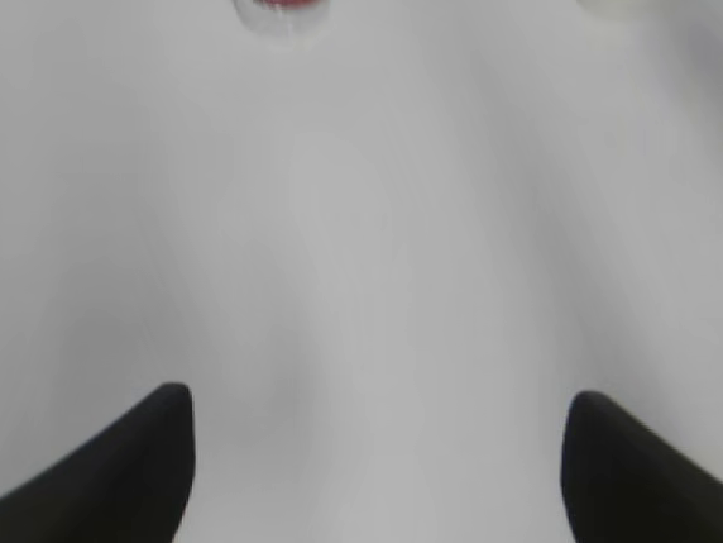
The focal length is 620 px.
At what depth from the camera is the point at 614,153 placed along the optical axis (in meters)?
0.42

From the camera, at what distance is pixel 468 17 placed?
46.8 centimetres

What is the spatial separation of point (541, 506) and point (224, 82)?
323 millimetres

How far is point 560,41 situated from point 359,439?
1.086 ft

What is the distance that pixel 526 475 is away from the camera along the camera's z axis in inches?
12.70

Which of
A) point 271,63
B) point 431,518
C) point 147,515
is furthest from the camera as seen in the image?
point 271,63

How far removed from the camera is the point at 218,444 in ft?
1.04

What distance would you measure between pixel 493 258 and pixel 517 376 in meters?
0.07

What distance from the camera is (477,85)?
0.44m

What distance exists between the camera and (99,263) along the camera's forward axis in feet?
1.16

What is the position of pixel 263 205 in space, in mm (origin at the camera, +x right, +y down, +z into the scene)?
(-60, -40, 379)

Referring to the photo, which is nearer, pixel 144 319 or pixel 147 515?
pixel 147 515

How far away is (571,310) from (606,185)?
9.8 centimetres

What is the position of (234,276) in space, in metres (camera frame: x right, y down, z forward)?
(-0.073, 0.003, 0.357)

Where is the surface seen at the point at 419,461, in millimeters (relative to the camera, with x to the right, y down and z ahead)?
(29, 97, 321)

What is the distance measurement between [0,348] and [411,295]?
21.9cm

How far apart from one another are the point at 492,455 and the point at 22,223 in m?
0.29

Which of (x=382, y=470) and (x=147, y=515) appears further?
(x=382, y=470)

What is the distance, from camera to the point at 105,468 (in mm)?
84

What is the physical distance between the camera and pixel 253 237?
0.37 metres

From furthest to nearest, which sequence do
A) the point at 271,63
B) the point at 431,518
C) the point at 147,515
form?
the point at 271,63, the point at 431,518, the point at 147,515

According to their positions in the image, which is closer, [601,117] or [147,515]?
[147,515]

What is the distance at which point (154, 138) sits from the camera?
39.6 cm
